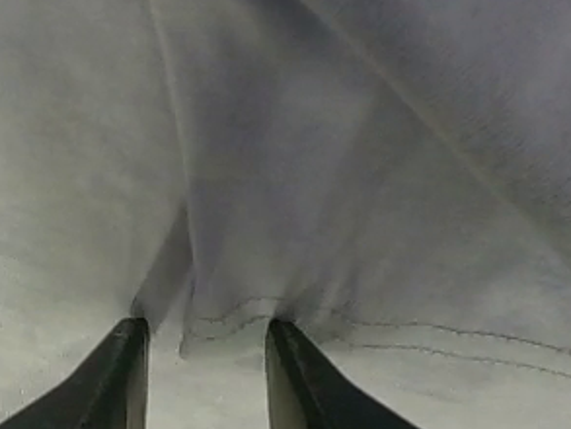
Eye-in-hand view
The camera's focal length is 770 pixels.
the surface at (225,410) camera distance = 16.6 cm.
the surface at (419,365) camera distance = 15.1 cm.
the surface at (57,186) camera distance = 12.5 cm.
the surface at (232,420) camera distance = 16.9 cm.
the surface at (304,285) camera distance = 13.7 cm.
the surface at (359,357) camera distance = 15.1 cm.
